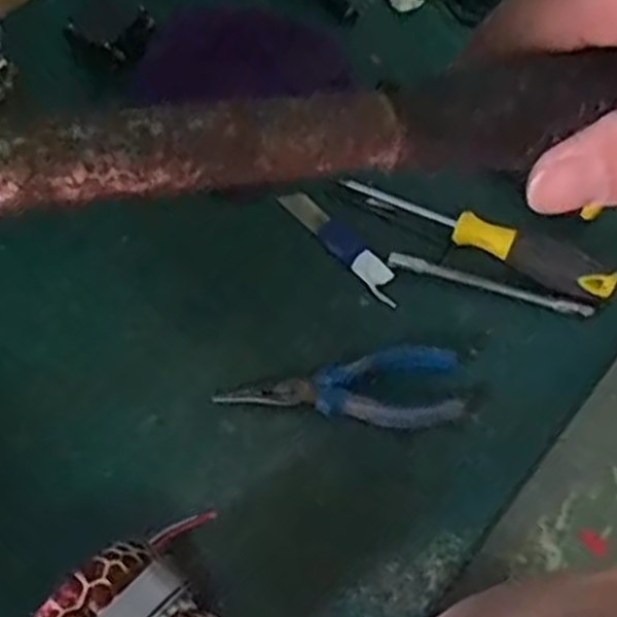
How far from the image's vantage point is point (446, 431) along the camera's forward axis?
52.5 centimetres

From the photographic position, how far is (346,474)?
20.30 inches

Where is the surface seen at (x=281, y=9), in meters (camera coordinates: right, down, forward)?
(-0.022, -0.237, 0.663)

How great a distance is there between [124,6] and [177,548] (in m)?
0.422

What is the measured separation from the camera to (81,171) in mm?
140

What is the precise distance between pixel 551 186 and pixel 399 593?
0.358 meters

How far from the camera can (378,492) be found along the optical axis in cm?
51.4

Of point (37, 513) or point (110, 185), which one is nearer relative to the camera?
point (110, 185)

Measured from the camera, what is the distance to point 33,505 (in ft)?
1.646

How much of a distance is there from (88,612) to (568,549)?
1.058 meters

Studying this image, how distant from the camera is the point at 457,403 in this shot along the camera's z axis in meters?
0.531

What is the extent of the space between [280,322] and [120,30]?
0.266 metres

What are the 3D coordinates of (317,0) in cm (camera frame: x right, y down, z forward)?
(0.7, -24.8, 67.4)

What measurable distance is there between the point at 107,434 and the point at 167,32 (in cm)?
32.0

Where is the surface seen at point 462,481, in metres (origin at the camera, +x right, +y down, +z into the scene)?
(0.097, 0.110, 0.516)

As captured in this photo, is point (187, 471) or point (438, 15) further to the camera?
point (438, 15)

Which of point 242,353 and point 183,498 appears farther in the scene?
point 242,353

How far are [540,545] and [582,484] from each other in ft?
0.410

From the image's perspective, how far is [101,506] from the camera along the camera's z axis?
505 mm

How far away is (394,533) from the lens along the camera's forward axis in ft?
1.669

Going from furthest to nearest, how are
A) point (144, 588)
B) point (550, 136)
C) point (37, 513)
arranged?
1. point (37, 513)
2. point (144, 588)
3. point (550, 136)

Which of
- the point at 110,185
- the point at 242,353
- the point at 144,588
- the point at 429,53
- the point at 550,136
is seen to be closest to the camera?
the point at 110,185

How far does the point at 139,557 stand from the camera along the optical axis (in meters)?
0.414
